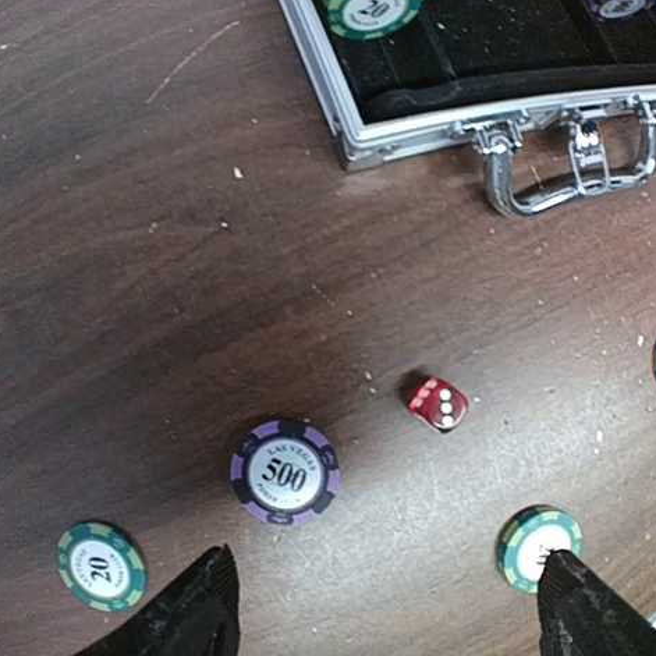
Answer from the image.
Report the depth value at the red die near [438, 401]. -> It's 166 millimeters away.
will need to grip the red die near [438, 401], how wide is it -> About 19 millimeters, judging by the image.
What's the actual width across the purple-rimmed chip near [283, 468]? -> 38 millimeters
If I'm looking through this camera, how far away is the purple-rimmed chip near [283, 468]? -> Approximately 163 millimeters.
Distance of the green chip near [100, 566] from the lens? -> The camera is 149 millimeters from the green chip near [100, 566].
